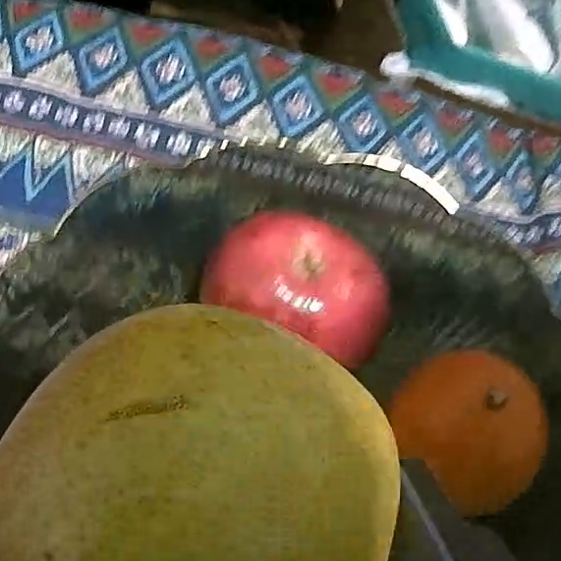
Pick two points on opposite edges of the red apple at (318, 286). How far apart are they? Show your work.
Real size ≈ 6.7 cm
Opposite edges: (221, 242), (388, 318)
Size in pixels = √((388 − 221)² + (318 − 242)²) = 183 px
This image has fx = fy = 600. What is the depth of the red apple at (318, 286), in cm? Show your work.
Depth = focal length × real size / size in pixels = 600 × 6.7 / 183 = 22.0 cm
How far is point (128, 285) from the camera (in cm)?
24.6
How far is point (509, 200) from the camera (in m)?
0.30
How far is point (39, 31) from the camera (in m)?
0.30
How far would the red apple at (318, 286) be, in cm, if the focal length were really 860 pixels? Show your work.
Depth = focal length × real size / size in pixels = 860 × 6.7 / 183 = 31.5 cm
